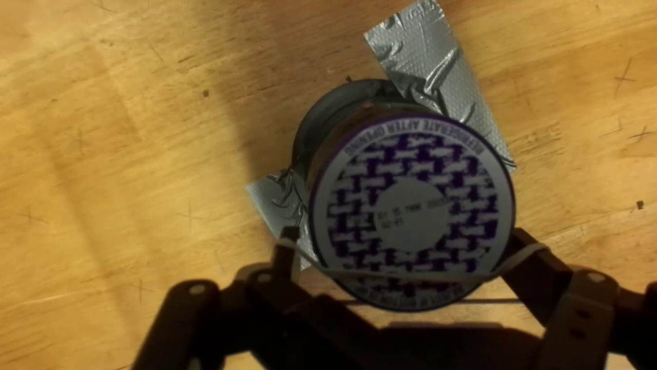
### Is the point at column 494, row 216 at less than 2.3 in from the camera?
nope

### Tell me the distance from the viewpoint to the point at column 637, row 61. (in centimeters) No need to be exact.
23 cm

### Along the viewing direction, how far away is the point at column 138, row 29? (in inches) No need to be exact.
9 in

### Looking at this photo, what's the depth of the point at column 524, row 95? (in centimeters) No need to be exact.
24 cm

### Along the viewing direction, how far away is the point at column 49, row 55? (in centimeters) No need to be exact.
24 cm

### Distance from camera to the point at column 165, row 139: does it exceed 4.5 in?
yep

